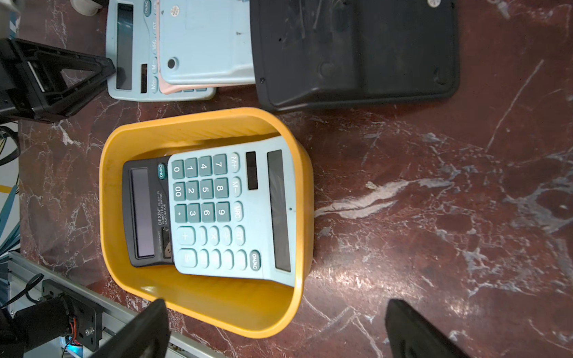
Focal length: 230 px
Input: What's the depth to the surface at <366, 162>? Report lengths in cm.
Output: 20.2 cm.
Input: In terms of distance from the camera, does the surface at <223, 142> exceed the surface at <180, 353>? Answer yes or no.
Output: no
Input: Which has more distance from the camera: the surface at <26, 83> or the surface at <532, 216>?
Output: Looks like the surface at <26, 83>.
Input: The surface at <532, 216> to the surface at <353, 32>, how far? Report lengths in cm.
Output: approx 16.5 cm
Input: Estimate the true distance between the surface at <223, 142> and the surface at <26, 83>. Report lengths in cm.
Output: My estimate is 20.6 cm.
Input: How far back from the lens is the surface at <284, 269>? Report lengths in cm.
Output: The surface at <284, 269> sits about 19.7 cm away.
